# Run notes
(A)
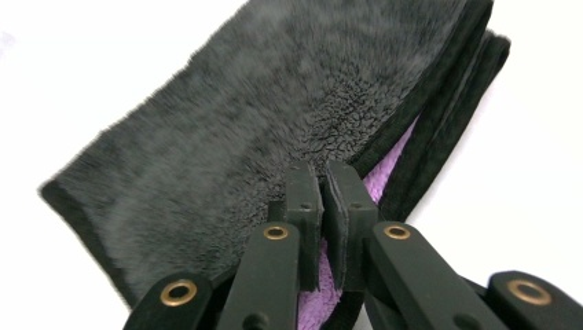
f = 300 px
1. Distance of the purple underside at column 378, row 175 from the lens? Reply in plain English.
The purple underside at column 378, row 175 lies at roughly 5.3in from the camera.
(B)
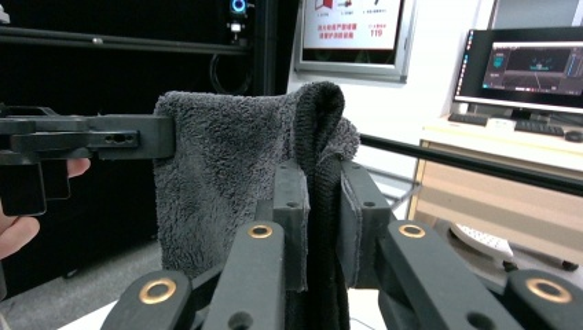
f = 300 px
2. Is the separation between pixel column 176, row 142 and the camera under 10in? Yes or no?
yes
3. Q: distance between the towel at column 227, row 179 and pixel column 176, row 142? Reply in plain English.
Taking depth into account, the towel at column 227, row 179 and pixel column 176, row 142 are 1.7in apart.
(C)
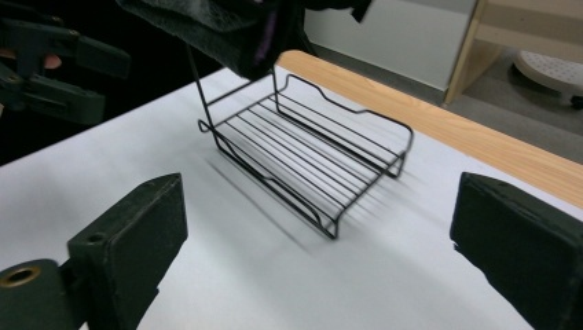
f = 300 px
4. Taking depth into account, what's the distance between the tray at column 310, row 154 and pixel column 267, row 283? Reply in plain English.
The vector from the tray at column 310, row 154 to pixel column 267, row 283 has a length of 6.5in.
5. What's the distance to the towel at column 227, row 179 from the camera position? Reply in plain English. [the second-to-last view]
The towel at column 227, row 179 is at a depth of 6.2in.
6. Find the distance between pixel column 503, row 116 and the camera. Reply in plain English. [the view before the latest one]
As far as I can tell, pixel column 503, row 116 is 59.1in from the camera.
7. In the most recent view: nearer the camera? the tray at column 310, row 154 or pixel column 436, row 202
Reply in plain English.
Of the two, the tray at column 310, row 154 and pixel column 436, row 202, the one nearest the camera is pixel column 436, row 202.
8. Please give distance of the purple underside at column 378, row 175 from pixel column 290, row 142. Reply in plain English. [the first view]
The vector from the purple underside at column 378, row 175 to pixel column 290, row 142 has a length of 2.0in.
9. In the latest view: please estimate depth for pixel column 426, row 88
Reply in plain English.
The camera is separated from pixel column 426, row 88 by 56.8in.
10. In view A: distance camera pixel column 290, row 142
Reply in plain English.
Seen from the camera, pixel column 290, row 142 lies at a depth of 6.4in.
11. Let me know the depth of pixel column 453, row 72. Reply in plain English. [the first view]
As far as I can tell, pixel column 453, row 72 is 6.1in from the camera.
